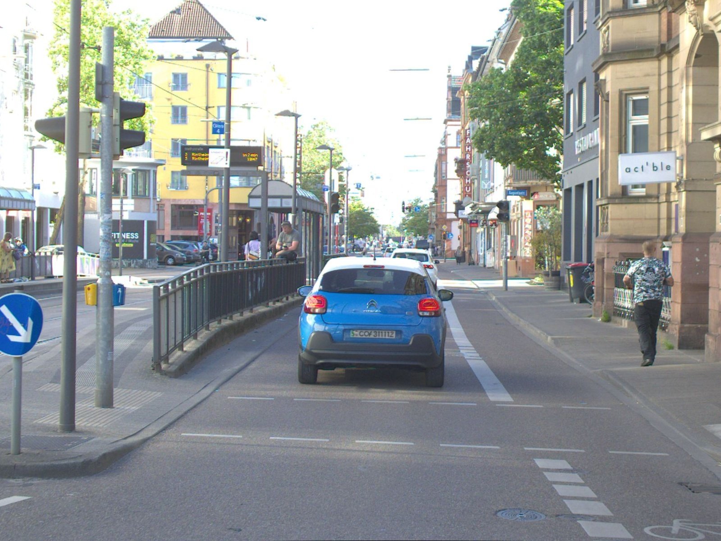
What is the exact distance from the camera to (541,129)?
60.0m

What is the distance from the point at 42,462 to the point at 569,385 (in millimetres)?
9064

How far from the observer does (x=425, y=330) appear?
55.5 feet

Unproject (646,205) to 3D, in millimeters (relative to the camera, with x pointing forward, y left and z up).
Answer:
(31919, -5931, 1343)

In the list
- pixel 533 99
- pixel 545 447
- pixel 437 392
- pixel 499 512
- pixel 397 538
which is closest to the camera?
pixel 397 538

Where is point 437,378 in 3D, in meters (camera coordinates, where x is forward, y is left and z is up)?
(18.25, -0.91, -1.27)

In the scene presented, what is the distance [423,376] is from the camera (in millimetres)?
18499

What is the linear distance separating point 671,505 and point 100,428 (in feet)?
13.6

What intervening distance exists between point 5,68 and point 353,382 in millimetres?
61567

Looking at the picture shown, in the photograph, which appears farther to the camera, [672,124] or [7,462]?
[672,124]

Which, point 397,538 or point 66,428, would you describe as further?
point 66,428

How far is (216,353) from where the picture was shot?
65.3 feet

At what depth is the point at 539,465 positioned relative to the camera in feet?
34.7

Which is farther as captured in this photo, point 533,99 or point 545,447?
point 533,99

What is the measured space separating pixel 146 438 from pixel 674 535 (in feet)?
14.7

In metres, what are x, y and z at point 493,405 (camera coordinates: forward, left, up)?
(14.99, -1.29, -1.31)

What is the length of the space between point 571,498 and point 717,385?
867 cm

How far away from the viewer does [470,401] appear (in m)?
15.4

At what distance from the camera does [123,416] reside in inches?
492

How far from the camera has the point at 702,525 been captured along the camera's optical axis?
8154 mm

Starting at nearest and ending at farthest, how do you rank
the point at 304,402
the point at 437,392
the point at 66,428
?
the point at 66,428, the point at 304,402, the point at 437,392

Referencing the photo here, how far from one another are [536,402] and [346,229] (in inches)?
1495

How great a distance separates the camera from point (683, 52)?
30.3 meters
